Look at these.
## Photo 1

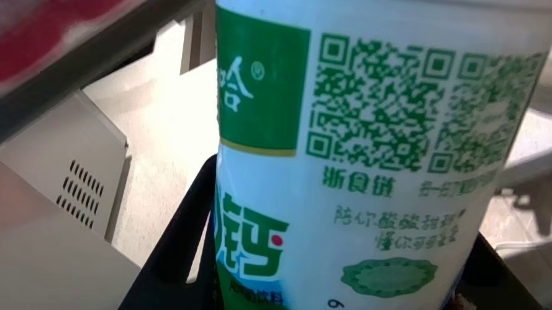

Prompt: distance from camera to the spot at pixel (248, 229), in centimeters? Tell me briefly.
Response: Its depth is about 6.4 cm.

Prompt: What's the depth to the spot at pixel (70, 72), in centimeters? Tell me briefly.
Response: I'd say 22.2 cm.

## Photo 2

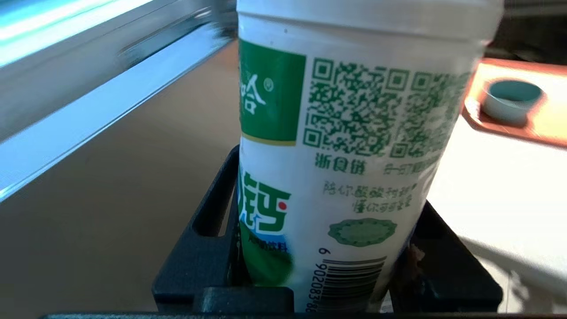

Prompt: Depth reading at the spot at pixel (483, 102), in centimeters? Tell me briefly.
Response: 65.0 cm from the camera.

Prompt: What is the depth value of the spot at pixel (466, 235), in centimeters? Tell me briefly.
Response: Roughly 45.3 cm from the viewpoint.

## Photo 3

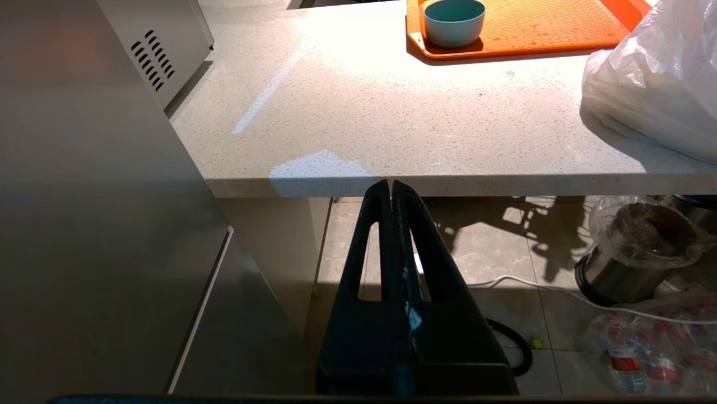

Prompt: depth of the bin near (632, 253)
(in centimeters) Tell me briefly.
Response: It's 93.5 cm away.

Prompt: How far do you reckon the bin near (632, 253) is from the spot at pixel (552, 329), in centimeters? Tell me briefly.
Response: Close to 31.7 cm.

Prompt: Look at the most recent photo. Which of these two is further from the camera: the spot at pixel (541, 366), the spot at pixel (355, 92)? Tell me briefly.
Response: The spot at pixel (541, 366), I'd say.

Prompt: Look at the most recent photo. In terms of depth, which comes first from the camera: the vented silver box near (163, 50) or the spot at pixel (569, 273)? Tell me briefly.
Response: The vented silver box near (163, 50).

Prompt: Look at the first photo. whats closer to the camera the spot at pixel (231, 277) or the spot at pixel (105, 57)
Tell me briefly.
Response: The nearer one is the spot at pixel (231, 277).

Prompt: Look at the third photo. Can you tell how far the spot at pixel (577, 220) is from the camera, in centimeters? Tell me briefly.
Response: I'd say 133.1 cm.

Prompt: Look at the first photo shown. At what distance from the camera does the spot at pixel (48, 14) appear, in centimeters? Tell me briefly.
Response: 19.0 cm, roughly.

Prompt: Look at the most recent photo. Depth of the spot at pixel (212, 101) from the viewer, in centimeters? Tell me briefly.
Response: The spot at pixel (212, 101) sits about 70.0 cm away.

